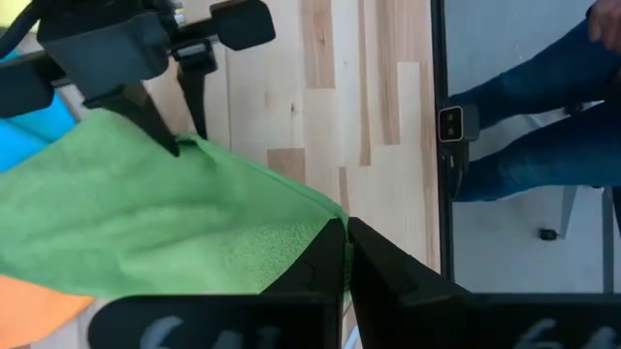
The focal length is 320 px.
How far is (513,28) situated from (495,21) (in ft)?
0.328

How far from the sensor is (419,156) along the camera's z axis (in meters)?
0.433

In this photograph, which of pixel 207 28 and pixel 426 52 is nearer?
pixel 207 28

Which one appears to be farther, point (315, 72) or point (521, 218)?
point (521, 218)

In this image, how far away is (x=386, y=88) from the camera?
42.0cm

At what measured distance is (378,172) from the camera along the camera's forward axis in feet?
1.379

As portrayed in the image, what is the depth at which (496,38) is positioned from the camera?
4.585 feet

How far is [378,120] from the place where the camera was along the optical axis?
0.419 meters

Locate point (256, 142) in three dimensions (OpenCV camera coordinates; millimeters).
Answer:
(-69, -42, 383)

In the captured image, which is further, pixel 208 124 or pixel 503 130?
pixel 503 130

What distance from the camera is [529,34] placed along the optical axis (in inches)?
56.43

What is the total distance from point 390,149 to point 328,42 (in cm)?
16.2

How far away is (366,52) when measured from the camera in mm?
413

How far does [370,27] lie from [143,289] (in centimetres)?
39.6

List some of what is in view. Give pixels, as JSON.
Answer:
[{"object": "green towel", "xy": [281, 227]}]

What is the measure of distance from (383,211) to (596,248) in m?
1.743

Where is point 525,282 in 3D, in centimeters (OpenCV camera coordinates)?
(99.1, 49.1, 145.2)

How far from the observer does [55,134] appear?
332 millimetres
